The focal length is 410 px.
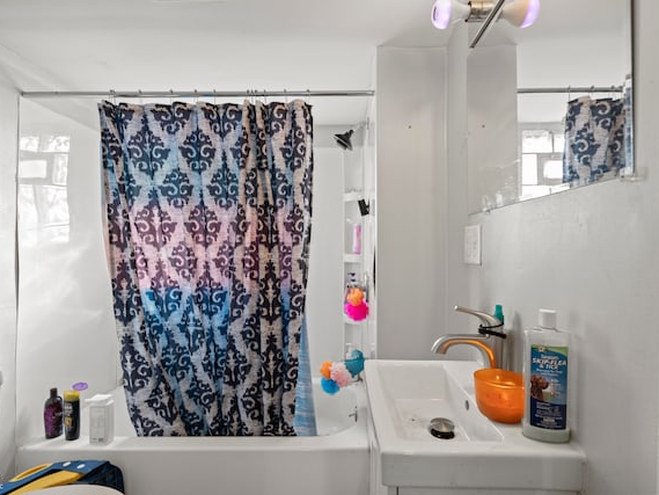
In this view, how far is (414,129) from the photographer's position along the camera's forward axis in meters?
1.80

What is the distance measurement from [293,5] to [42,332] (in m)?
1.86

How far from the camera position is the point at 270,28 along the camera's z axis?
165cm

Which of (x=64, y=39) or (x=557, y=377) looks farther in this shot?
(x=64, y=39)

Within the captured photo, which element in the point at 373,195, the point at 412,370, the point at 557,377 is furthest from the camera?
the point at 373,195

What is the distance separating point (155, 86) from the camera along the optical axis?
224cm

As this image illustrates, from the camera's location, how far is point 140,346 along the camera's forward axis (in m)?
1.79

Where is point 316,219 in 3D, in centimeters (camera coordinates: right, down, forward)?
(-9, -19, 283)

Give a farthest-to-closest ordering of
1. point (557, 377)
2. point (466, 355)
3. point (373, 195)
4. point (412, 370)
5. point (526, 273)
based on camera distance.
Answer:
1. point (373, 195)
2. point (466, 355)
3. point (412, 370)
4. point (526, 273)
5. point (557, 377)

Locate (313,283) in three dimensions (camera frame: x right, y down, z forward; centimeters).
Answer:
(-11, 25, 283)

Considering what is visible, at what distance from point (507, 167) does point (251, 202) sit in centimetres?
108

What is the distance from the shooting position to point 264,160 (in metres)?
1.81

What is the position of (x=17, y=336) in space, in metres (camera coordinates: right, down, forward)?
(-1.40, 0.40, 1.86)

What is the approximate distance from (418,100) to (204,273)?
3.99 ft

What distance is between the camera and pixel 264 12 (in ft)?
5.07

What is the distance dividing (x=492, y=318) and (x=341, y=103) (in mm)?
1702

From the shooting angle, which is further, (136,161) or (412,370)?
(136,161)

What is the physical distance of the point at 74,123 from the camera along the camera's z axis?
88.0 inches

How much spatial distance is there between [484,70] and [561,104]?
53cm

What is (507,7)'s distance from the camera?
111cm

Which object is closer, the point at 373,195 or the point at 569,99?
the point at 569,99

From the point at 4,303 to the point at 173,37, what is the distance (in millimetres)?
1341

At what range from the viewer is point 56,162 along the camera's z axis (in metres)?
2.08
